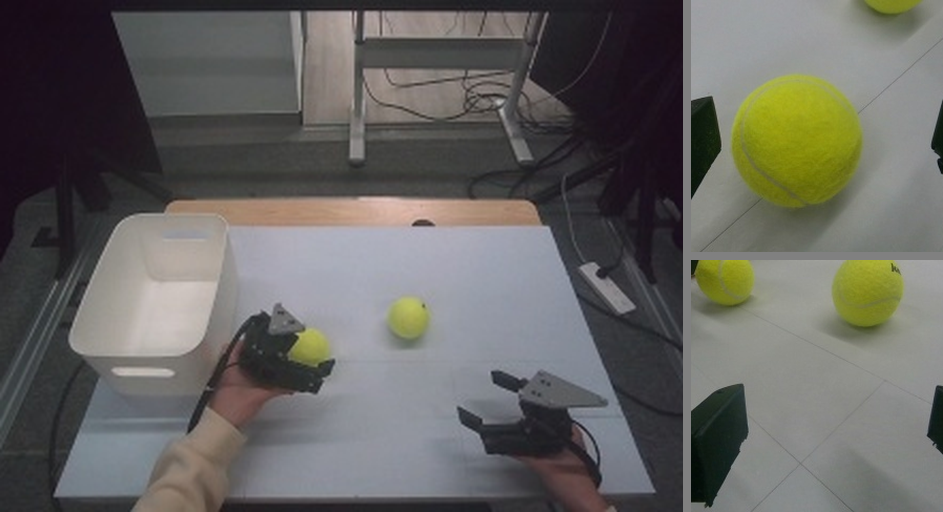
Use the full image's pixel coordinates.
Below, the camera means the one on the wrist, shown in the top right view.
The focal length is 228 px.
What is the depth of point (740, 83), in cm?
16.8
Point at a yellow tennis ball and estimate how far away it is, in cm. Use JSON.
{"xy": [797, 140], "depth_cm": 8.9}
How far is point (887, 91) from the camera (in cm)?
17.3
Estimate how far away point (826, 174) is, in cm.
9.4
